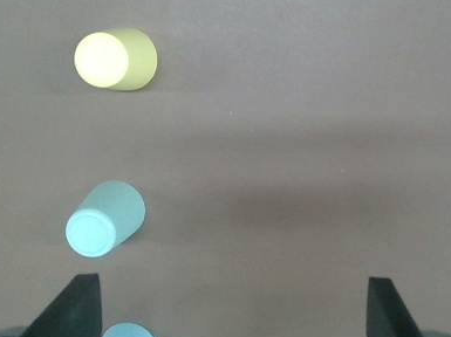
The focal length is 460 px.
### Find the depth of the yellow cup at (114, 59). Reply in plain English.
I'd estimate 46.5cm.

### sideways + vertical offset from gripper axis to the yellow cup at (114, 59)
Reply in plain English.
It needs 14.5cm to the left and 8.9cm up.

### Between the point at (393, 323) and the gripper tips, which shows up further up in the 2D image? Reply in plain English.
The gripper tips are further up in the 2D image.

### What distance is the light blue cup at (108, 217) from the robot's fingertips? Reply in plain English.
About 37.7cm straight-line.

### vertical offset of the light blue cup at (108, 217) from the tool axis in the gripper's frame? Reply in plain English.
You'd move 8.3cm down.

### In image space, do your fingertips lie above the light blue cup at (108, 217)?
No.

